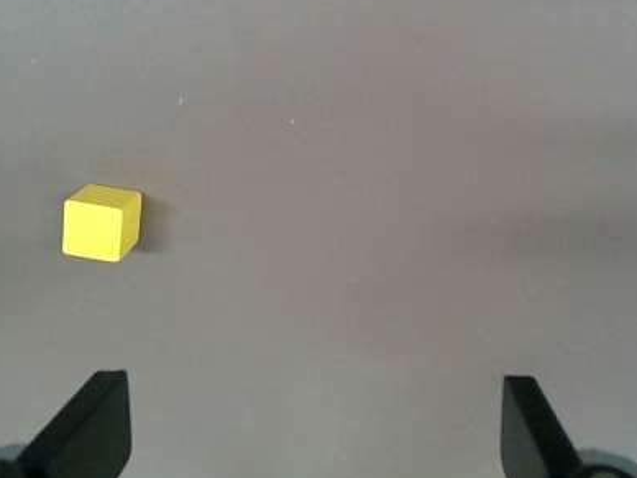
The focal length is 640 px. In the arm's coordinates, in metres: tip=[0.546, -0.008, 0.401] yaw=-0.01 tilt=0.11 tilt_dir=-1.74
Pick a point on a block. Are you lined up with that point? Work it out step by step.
Block: pixel (102, 216)
Where the gripper would land: (354, 125)
Gap right in the image ≈ -0.211 m
Gap up in the image ≈ -0.066 m
Image right, in the arm's axes = (cos(yaw), sin(yaw)) = (cos(-0.01), sin(-0.01)) = (1.000, -0.010)
Image up, in the arm's axes = (-sin(yaw), cos(yaw)) = (0.010, 1.000)
Move = gap right × image right + gap up × image up = -0.211 × (1.000, -0.010) + (-0.066) × (0.010, 1.000) = (-0.212, -0.064) m
Goal = tip + move = (0.546, -0.008) + (-0.212, -0.064) = (0.334, -0.072) m
Length of the move = √((-0.212)² + (-0.064)²) = 0.221 m
Lined up (within 0.02 m)? 0.221 ≥ 0.02, so no
